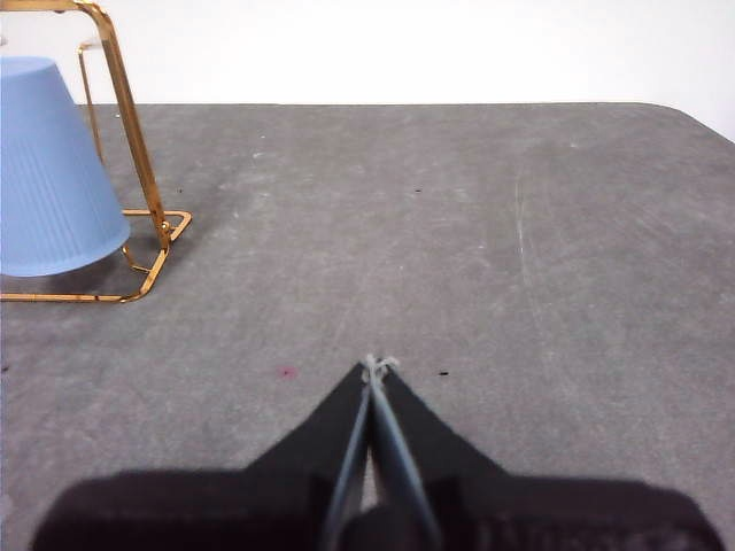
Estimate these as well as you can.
1. How far do you reckon pixel column 446, row 445 is from pixel column 447, row 490? In mm, please. A rough figure will do. Answer in JSON.
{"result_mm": 25}
2. Tell me: pixel column 447, row 490 or pixel column 446, row 445, which is nearer the camera? Answer in JSON.
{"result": "pixel column 447, row 490"}
3. Determine whether pixel column 128, row 393 or pixel column 312, row 55 is closer to the camera. Answer in JSON.
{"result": "pixel column 128, row 393"}
4. What's the camera depth reading for pixel column 63, row 138? In mm, please. A rough figure will do. Answer in JSON.
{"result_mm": 283}
5. I'm checking: pixel column 230, row 432 further than 160 millimetres from the camera? Answer in JSON.
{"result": true}
6. How far does pixel column 230, row 432 sit from pixel column 63, row 138? In mm, please. A rough figure will do. Answer in JSON.
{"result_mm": 183}
